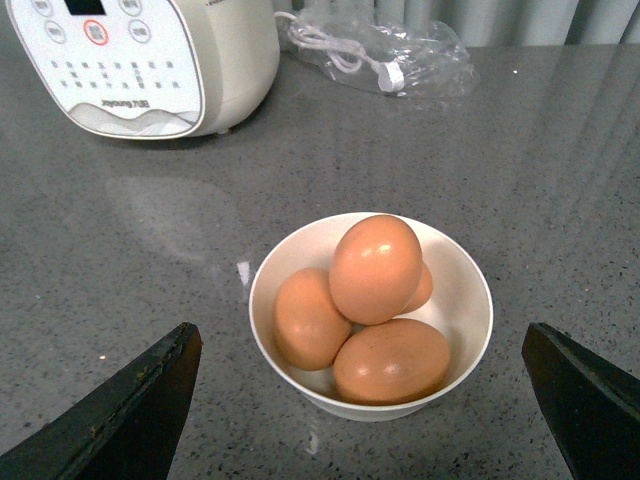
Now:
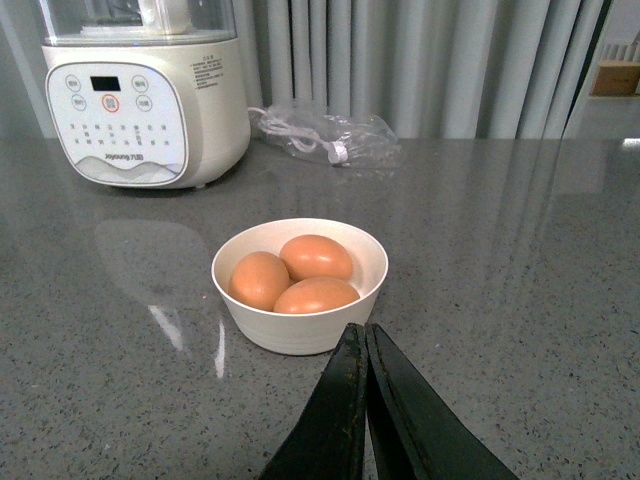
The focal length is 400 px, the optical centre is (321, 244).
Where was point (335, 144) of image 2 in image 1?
[389, 67]
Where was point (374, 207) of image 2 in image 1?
[443, 163]
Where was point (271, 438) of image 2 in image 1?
out of view
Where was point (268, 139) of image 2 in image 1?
[301, 55]
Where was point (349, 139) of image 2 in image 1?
[408, 60]
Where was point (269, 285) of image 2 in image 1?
[323, 335]
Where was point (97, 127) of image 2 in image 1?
[85, 65]
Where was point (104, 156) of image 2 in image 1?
[100, 103]
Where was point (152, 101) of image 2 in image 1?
[150, 28]
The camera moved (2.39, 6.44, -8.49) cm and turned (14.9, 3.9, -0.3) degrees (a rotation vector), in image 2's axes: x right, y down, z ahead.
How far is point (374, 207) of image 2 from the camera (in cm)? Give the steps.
In image 1: (443, 163)
Lens distortion: small
Without the rotation = (443, 163) rotated by (-14.9, -3.9, 0.3) degrees = (412, 269)
Parallax in y = 269 − 207 = 62 px
Pixels from centre = 269 − 244 = 25 px
Depth = (focal length × move down − pixels from centre × move ahead) ÷ parallax = (400 × 6.44 − 25 × (-8.49)) ÷ 62 = (2576 − (-212.25)) ÷ 62 = 2788.25 ÷ 62 = 45.0 cm
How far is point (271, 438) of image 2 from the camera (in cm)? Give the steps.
In image 1: out of view, so can't triangulate
Depth by eye ≈ 20.7 cm
